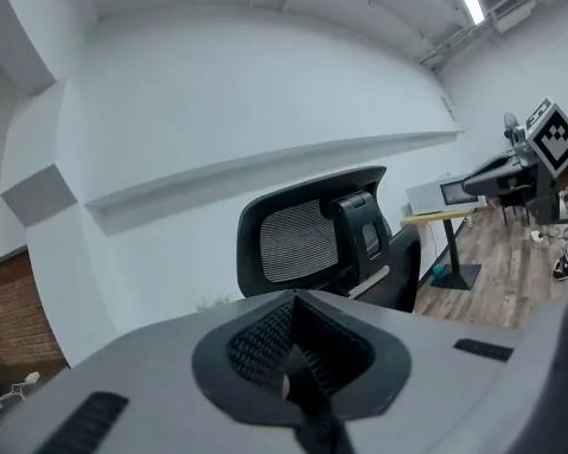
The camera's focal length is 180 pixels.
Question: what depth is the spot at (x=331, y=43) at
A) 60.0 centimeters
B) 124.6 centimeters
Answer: B) 124.6 centimeters

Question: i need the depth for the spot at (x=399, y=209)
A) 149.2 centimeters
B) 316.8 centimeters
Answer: A) 149.2 centimeters

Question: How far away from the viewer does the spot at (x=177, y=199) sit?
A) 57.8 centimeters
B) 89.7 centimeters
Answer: B) 89.7 centimeters

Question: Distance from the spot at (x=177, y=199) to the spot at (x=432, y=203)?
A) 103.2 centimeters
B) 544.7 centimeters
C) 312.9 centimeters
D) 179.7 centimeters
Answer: D) 179.7 centimeters

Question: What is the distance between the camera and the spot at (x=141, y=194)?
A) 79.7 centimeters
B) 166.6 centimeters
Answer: A) 79.7 centimeters

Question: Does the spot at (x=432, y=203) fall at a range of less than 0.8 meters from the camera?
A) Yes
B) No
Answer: B) No

